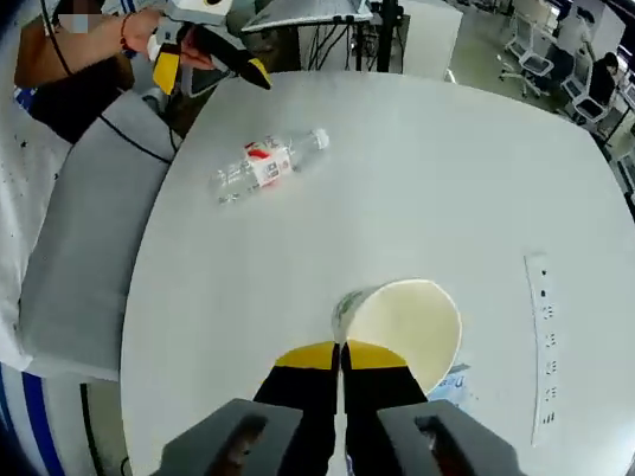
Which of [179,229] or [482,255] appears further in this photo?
[179,229]

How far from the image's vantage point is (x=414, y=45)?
1356mm

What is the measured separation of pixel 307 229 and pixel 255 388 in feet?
0.657

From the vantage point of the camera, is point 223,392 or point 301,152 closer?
point 223,392

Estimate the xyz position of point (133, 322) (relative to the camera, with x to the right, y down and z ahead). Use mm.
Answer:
(-258, 119, 263)

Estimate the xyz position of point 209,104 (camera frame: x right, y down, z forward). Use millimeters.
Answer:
(-241, -285, 451)

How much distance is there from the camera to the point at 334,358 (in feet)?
0.308

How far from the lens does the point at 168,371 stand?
0.237 m

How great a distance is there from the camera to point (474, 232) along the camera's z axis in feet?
0.957

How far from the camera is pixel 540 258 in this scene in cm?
26.4

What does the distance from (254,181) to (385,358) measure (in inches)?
10.97

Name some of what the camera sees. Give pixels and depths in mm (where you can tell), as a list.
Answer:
- paper cup [408,328]
- white table [417,190]: 326 mm

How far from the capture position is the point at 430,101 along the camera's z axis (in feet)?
1.375

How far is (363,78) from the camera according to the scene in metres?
0.459

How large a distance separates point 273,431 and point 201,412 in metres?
0.262

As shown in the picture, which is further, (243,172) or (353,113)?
(353,113)

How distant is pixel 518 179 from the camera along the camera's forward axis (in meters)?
0.327

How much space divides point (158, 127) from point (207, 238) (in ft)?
0.841
